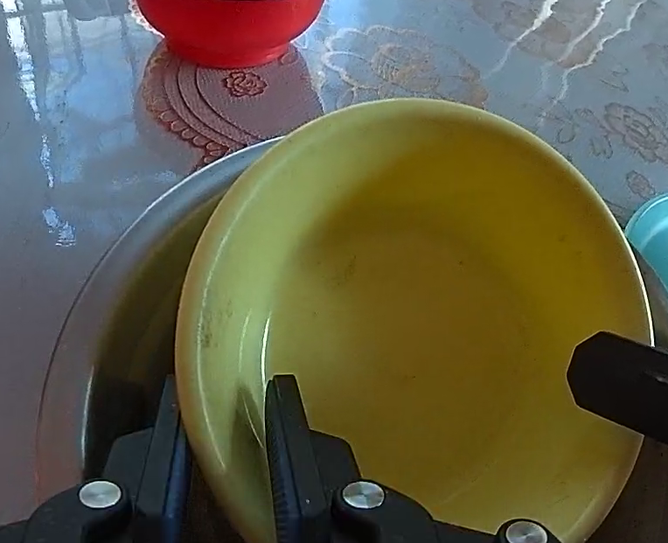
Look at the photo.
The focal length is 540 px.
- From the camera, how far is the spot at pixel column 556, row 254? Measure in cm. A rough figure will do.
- 14 centimetres
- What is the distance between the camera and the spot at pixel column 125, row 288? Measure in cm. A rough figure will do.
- 11 centimetres
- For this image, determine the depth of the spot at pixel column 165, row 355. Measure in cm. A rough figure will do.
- 12 centimetres
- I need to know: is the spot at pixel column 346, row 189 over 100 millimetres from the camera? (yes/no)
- yes
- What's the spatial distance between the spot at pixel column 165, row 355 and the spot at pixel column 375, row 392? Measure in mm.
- 54 millimetres
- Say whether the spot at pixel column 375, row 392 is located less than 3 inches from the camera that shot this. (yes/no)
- no
